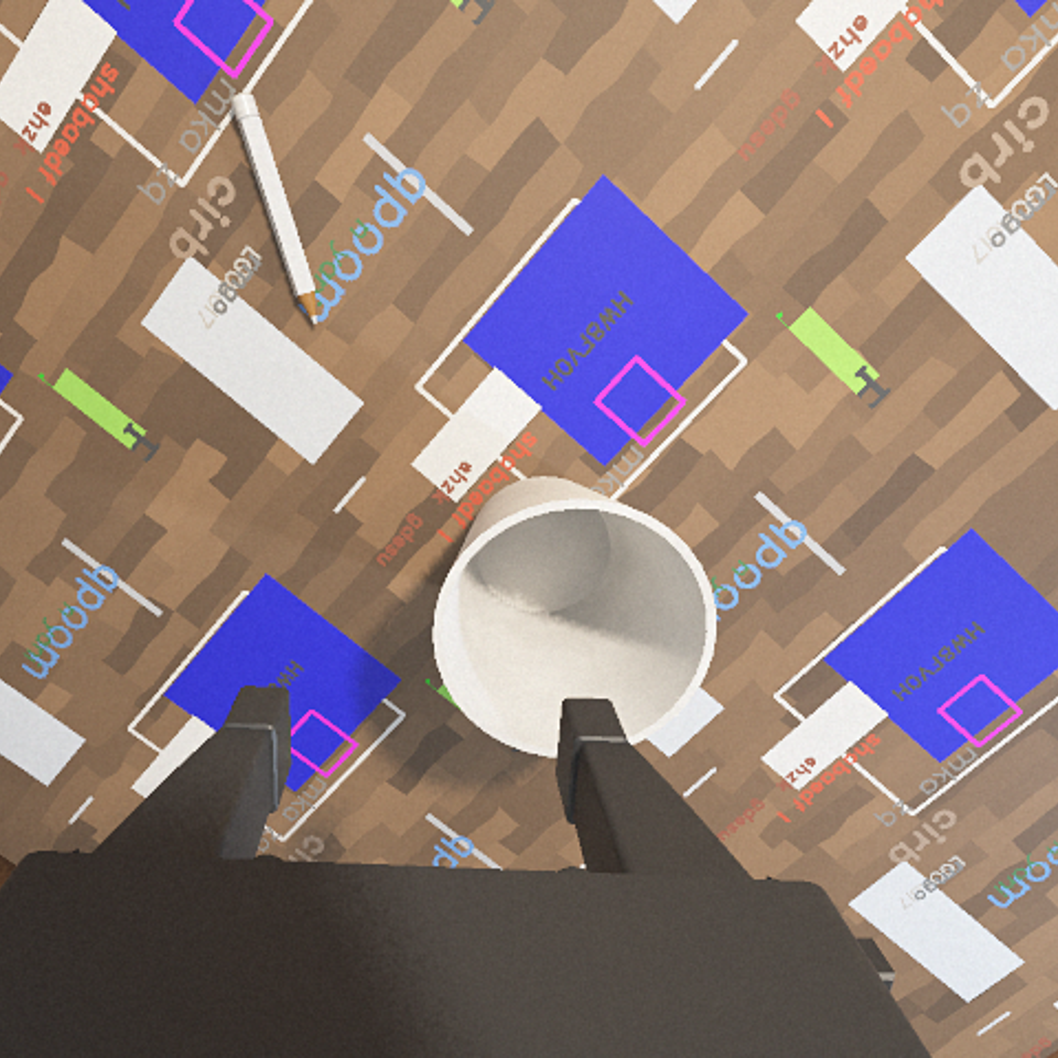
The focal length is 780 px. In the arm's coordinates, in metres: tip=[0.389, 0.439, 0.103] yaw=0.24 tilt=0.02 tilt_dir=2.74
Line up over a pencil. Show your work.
Pencil: pixel (274, 201)
Going straight down, the gripper lands at: (439, 493)
Offset right in the picture ≈ -0.068 m
Offset up in the picture ≈ 0.115 m
Picture right, in the arm's axes = (cos(yaw), sin(yaw)) = (cos(0.24), sin(0.24)) = (0.971, 0.238)
Picture up, in the arm's axes = (-sin(yaw), cos(yaw)) = (-0.238, 0.971)
Move = offset right * picture right + offset up * picture up = -0.068 * (0.971, 0.238) + 0.115 * (-0.238, 0.971) = (-0.093, 0.095) m
Goal = tip + move = (0.389, 0.439) + (-0.093, 0.095) = (0.296, 0.534) m
Distance to move = sqrt((-0.093)^2 + 0.095^2) = 0.133 m
Lined up before the move (within 0.02 m)? 0.133 >= 0.02, so no
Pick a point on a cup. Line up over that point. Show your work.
Cup: pixel (571, 616)
Going straight down, the gripper lands at: (439, 493)
Offset right in the picture ≈ 0.059 m
Offset up in the picture ≈ -0.049 m
Picture right, in the arm's axes = (cos(yaw), sin(yaw)) = (cos(0.24), sin(0.24)) = (0.971, 0.238)
Picture up, in the arm's axes = (-sin(yaw), cos(yaw)) = (-0.238, 0.971)
Move = offset right * picture right + offset up * picture up = 0.059 * (0.971, 0.238) + (-0.049) * (-0.238, 0.971) = (0.069, -0.034) m
Goal = tip + move = (0.389, 0.439) + (0.069, -0.034) = (0.458, 0.405) m
Distance to move = sqrt(0.069^2 + (-0.034)^2) = 0.077 m
Lined up before the move (within 0.02 m)? 0.077 >= 0.02, so no
